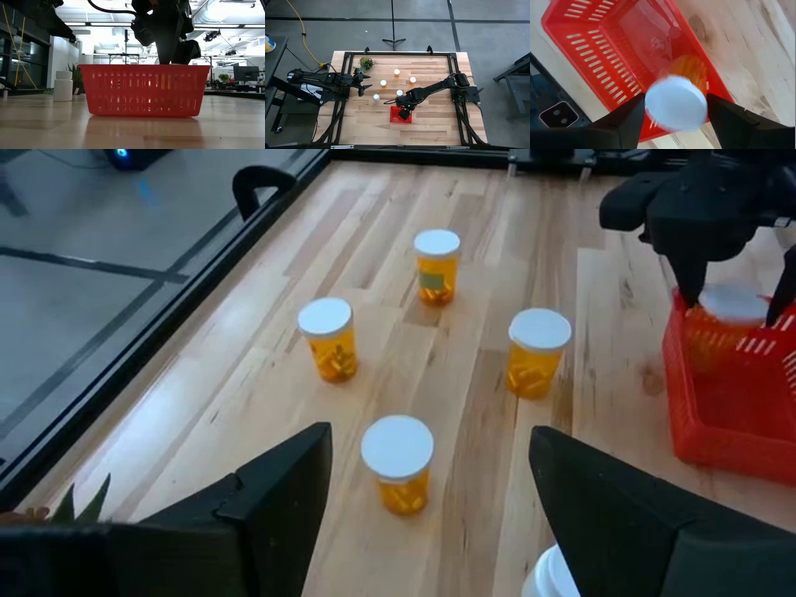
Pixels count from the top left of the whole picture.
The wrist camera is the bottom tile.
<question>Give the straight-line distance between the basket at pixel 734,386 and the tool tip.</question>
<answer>~354 mm.</answer>
